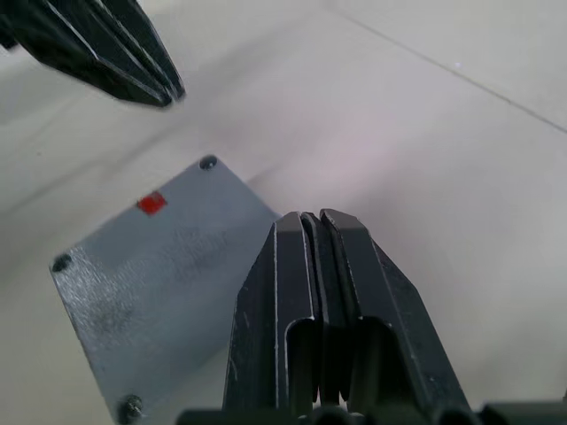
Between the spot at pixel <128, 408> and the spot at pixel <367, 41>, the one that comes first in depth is the spot at pixel <128, 408>.
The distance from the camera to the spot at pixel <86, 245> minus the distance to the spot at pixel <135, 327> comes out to 0.022 m.
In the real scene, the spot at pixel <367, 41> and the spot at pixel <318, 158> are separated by 0.124 m, point to point.
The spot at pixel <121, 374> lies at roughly 0.101 m from the camera.
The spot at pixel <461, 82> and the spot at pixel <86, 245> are 0.228 m apart.
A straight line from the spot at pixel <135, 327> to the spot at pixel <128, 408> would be 0.023 m long.
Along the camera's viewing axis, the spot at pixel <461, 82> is 0.219 m out.
